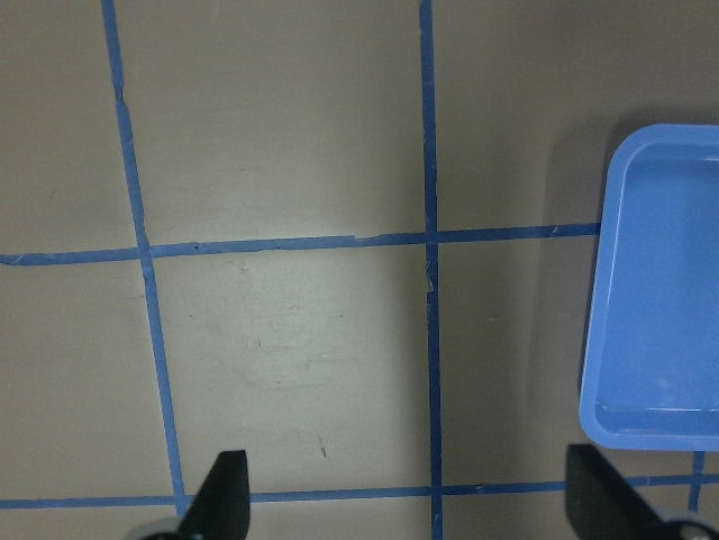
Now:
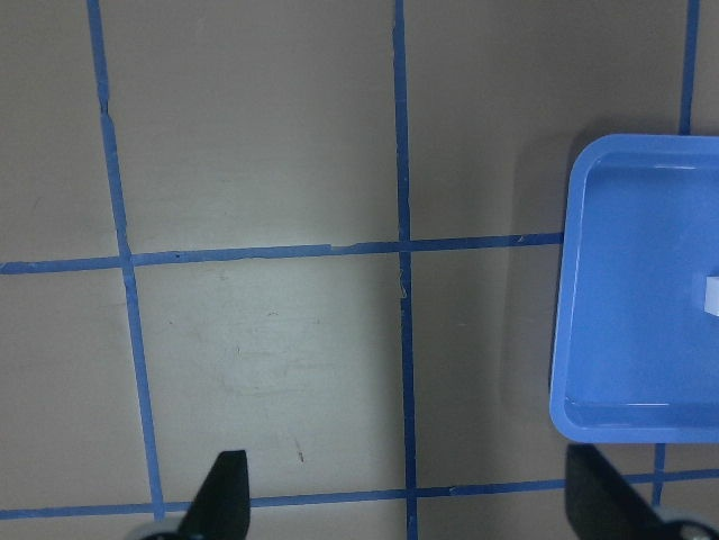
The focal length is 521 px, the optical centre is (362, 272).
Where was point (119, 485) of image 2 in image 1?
[141, 477]
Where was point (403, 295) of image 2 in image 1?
[430, 288]
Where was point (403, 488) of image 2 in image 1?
[428, 486]
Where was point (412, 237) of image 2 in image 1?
[440, 228]
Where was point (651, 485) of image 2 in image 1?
[688, 486]
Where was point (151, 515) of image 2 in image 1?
[173, 508]
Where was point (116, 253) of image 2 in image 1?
[134, 245]
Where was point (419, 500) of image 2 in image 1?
[444, 497]
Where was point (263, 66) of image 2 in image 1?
[283, 48]
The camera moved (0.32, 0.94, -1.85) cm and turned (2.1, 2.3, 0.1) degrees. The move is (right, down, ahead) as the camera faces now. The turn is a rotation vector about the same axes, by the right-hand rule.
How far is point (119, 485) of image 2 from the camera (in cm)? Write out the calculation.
Same point in image 1: (141, 477)
Lens distortion: small
Without the rotation = (141, 477) rotated by (-2.1, -2.3, -0.1) degrees = (113, 504)
Parallax in y = 504 − 485 = 19 px
Pixels from centre = 504 − 272 = 232 px
Depth = (focal length × move down − pixels from centre × move ahead) ÷ parallax = (521 × 0.94 − 232 × (-1.85)) ÷ 19 = (489.74 − (-429.2)) ÷ 19 = 918.94 ÷ 19 = 48.4 cm
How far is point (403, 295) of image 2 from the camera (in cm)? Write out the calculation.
Same point in image 1: (430, 288)
Lens distortion: small
Without the rotation = (430, 288) rotated by (-2.1, -2.3, -0.1) degrees = (409, 307)
Parallax in y = 307 − 295 = 12 px
Pixels from centre = 307 − 272 = 35 px
Depth = (focal length × move down − pixels from centre × move ahead) ÷ parallax = (521 × 0.94 − 35 × (-1.85)) ÷ 12 = (489.74 − (-64.75)) ÷ 12 = 554.49 ÷ 12 = 46.2 cm
